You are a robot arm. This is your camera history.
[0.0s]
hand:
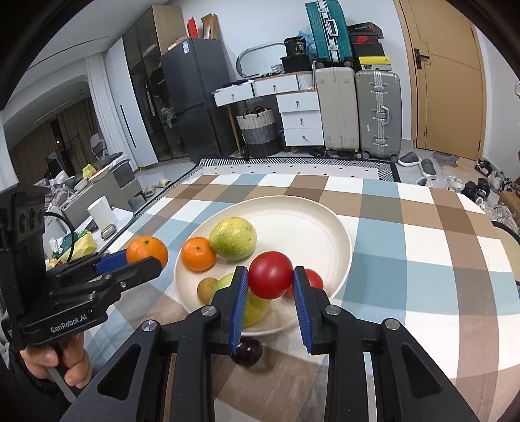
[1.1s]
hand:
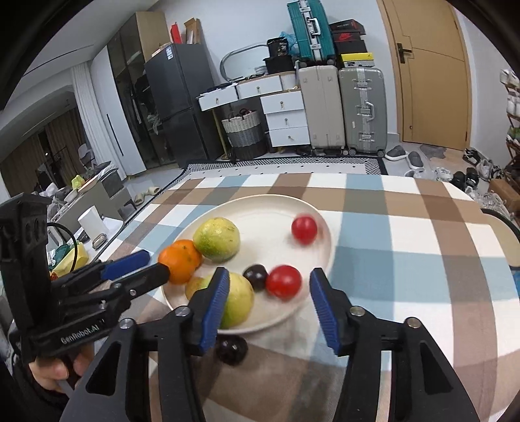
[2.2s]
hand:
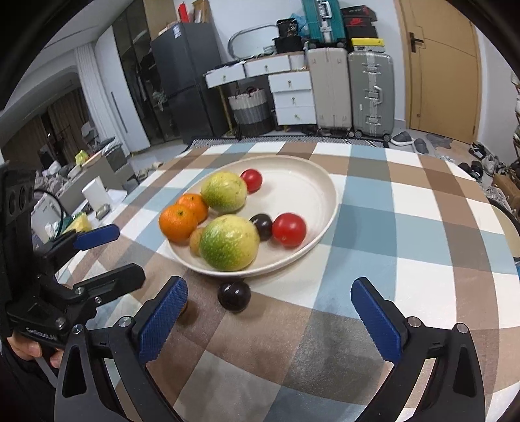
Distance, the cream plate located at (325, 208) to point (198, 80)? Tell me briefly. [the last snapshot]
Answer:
I'd say 202.6 centimeters.
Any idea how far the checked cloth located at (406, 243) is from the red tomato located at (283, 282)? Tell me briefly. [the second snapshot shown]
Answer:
Around 15.2 centimeters, point to point.
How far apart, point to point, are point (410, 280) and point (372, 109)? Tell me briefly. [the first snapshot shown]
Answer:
They're about 145.3 centimeters apart.
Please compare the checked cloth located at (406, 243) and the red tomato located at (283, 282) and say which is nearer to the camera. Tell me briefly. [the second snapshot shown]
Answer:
The red tomato is nearer.
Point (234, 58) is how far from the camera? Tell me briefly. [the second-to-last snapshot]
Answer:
The camera is 151.4 centimeters from point (234, 58).
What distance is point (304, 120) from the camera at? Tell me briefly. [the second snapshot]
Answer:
It's 143.1 centimeters away.
